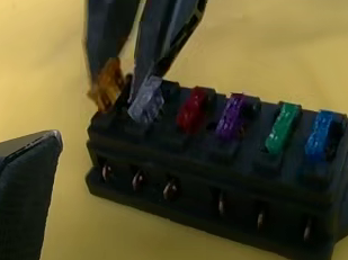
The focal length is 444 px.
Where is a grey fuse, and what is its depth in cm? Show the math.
Pixel: (144, 100)
Opposite edges: (137, 122), (160, 78)
Size in the image = sqrt((160 - 137)^2 + (122 - 78)^2) = 50 px
True size ≈ 1.8 cm
Depth = focal length * true size / size in the image = 444 * 1.8 / 50 = 16.0 cm
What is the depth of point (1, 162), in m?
0.077
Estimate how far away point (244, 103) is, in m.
0.155
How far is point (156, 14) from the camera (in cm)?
16.0
